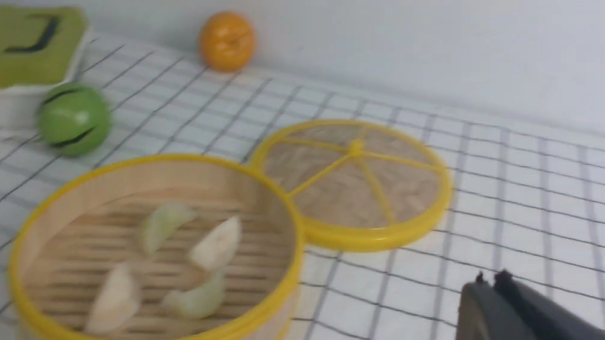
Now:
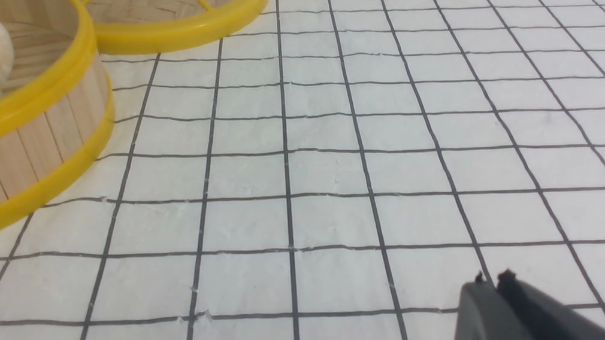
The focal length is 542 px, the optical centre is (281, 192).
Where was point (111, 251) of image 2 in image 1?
out of view
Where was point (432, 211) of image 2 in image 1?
out of view
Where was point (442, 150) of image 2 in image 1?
out of view
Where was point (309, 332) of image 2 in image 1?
out of view
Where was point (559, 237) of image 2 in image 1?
out of view
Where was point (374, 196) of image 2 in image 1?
out of view
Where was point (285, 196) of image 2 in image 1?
out of view
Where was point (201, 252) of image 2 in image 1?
out of view
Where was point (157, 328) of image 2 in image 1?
out of view
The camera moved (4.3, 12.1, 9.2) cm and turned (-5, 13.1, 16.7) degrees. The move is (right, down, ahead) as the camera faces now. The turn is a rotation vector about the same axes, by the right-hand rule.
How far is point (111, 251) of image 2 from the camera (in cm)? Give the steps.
In image 1: out of view, so can't triangulate
Depth: about 28.2 cm
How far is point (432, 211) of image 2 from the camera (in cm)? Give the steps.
In image 1: out of view, so can't triangulate
Depth: about 29.8 cm
